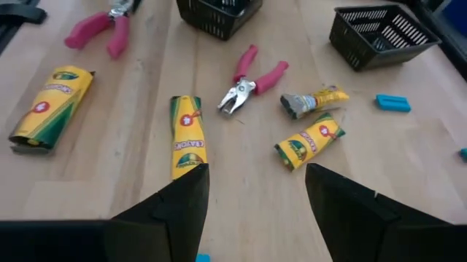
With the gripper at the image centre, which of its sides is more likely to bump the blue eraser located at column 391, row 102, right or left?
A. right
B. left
A
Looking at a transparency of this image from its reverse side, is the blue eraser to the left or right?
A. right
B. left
B
